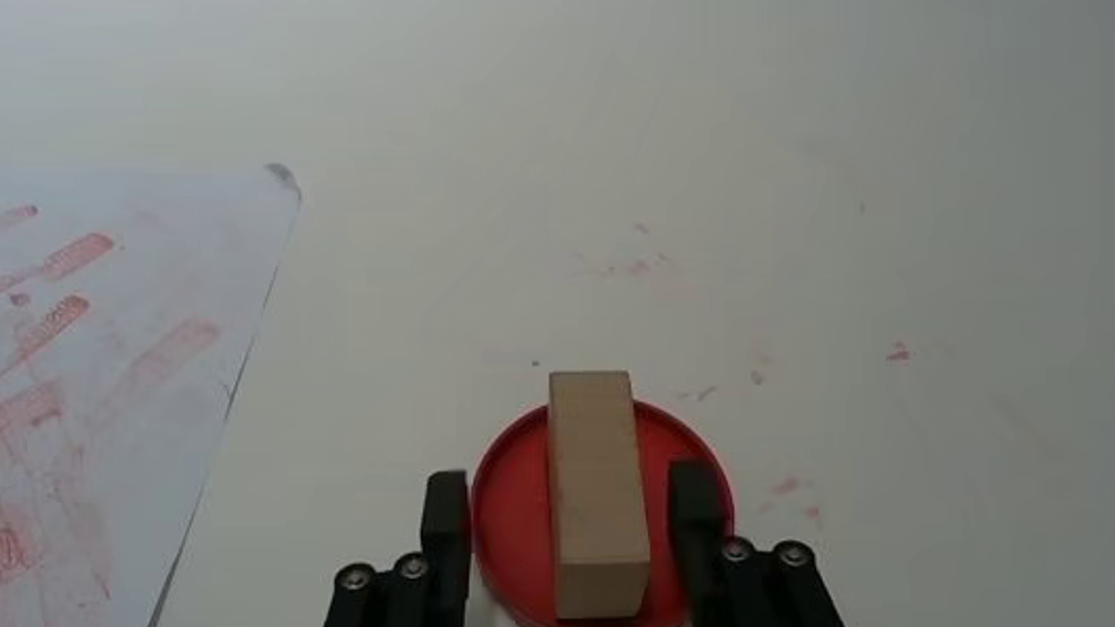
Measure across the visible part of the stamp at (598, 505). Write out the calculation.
Actual size: about 5.0 cm
Edge pixels: (591, 371), (605, 617)
Size in pixels = sqrt((605 - 591)^2 + (617 - 371)^2) = 246 px
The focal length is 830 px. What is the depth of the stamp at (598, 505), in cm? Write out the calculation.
Distance from the camera = focal length * actual size / size in pixels = 830 * 5.0 / 246 = 16.9 cm
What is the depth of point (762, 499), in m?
0.211
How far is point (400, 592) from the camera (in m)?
0.145
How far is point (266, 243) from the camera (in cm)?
27.4
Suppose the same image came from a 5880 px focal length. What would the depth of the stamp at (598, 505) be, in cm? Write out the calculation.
Distance from the camera = focal length * actual size / size in pixels = 5880 * 5.0 / 246 = 119.5 cm
